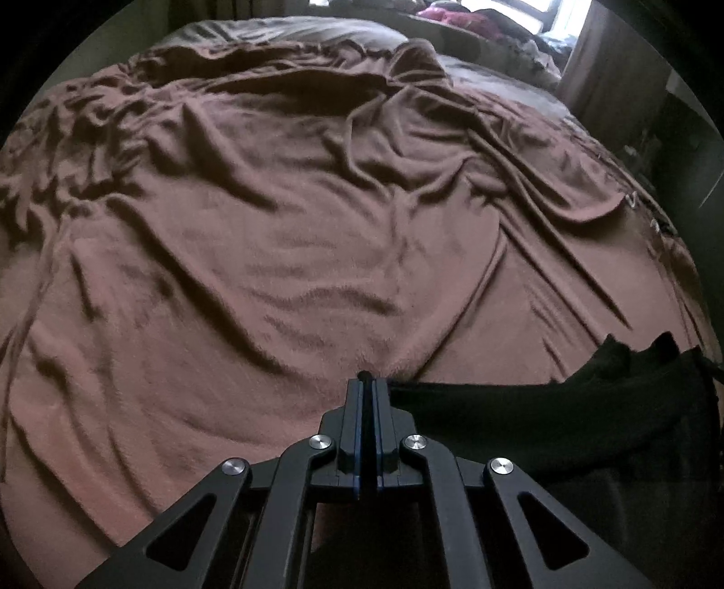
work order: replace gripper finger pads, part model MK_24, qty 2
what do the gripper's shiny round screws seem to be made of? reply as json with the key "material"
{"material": "metal"}
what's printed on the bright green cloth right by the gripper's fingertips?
that cloth is black, with no visible print
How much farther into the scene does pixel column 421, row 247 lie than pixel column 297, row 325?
Approximately 4 cm.
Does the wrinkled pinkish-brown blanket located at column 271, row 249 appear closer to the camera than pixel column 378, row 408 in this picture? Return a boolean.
False
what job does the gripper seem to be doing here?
handling a dark cloth, maybe folding it
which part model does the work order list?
MK_24
